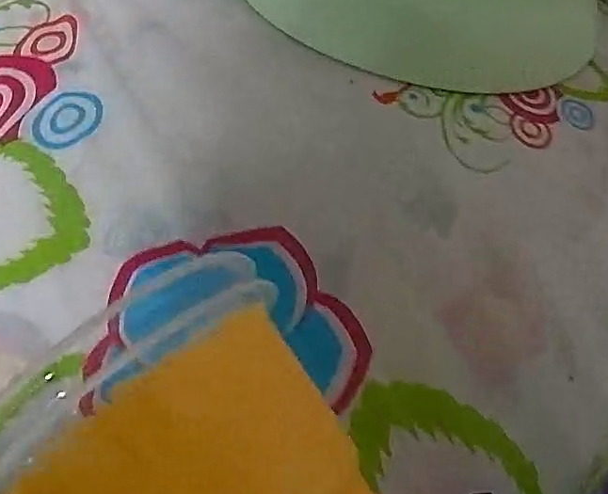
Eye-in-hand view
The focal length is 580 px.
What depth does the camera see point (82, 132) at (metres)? 0.189 m
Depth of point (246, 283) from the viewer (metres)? 0.165 m
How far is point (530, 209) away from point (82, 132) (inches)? 6.1 in
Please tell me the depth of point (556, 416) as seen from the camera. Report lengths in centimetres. 15.2 cm
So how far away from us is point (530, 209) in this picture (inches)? 7.3 in
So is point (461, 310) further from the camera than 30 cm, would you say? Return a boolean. false
